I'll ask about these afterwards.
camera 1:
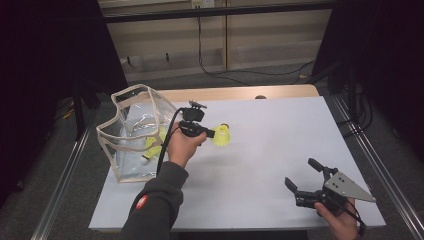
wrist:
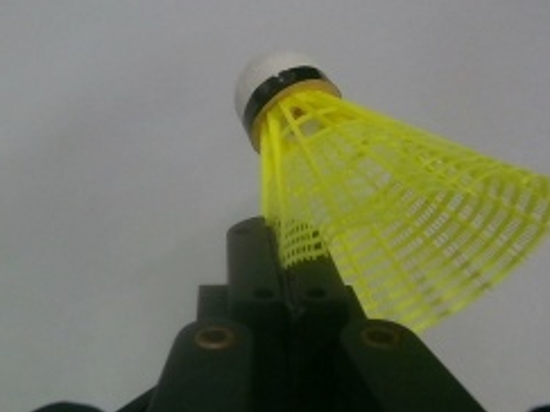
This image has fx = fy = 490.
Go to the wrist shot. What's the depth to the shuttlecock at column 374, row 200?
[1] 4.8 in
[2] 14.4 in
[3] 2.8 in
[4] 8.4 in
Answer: 1
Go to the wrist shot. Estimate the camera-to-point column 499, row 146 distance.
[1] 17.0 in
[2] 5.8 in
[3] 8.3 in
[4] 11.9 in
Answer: 4
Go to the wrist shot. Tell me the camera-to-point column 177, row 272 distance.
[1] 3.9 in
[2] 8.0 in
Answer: 2
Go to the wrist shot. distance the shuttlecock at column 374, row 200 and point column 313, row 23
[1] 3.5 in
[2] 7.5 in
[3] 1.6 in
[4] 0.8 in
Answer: 2
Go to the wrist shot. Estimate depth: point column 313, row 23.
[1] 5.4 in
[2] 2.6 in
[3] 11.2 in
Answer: 3
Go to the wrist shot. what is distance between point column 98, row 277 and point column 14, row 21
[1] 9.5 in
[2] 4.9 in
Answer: 2
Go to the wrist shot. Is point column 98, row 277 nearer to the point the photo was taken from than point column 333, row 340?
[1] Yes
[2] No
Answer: 2
